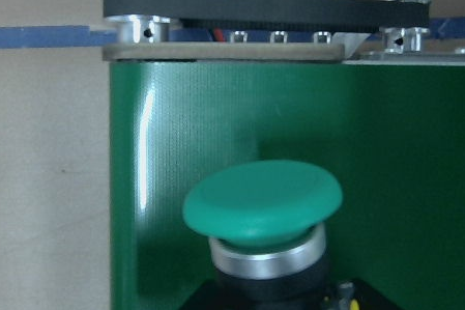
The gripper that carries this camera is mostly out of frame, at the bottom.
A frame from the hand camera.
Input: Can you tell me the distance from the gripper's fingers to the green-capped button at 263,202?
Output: 5 centimeters
